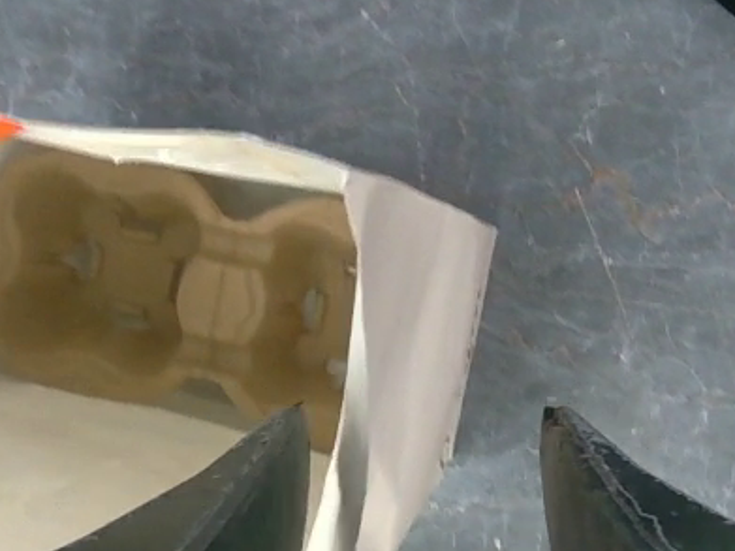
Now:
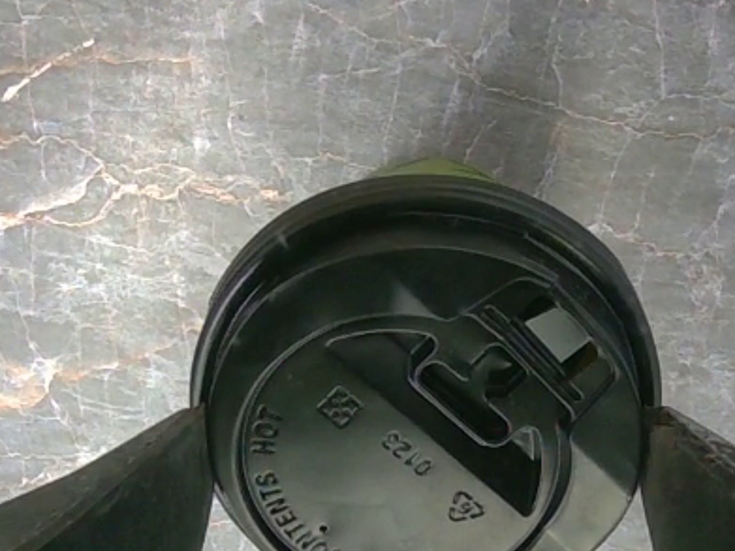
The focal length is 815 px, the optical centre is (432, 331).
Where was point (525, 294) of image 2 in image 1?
moved
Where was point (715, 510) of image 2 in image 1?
on the gripper
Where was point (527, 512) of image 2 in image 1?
out of view
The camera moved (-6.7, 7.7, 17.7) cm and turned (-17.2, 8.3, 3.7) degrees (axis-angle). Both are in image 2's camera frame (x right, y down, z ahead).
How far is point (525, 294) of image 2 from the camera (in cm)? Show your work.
Match in image 1: it moved, so can't triangulate
Estimated depth: about 13.5 cm
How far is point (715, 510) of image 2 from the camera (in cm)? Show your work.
Match in image 1: it moves with the camera, so can't triangulate
Estimated depth: about 10.6 cm
